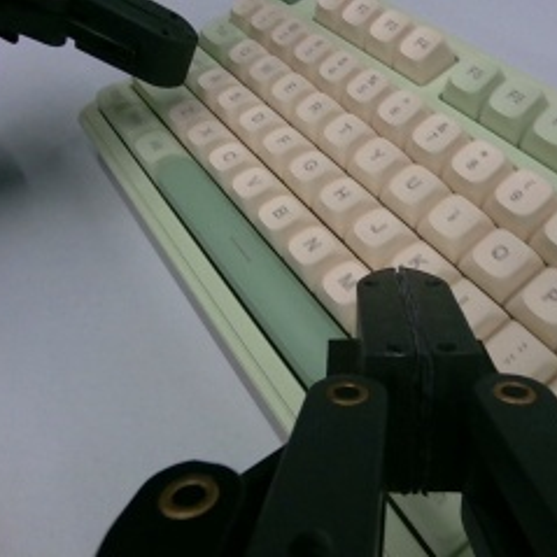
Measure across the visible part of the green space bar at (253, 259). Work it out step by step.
Actual size ≈ 1.7 cm
Endpoints: (227, 281), (269, 248)
Size in the image = √((269 − 227)² + (281 − 248)²) = 53 px
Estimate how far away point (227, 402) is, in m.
0.168
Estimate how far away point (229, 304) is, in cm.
16.1
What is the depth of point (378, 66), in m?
0.204
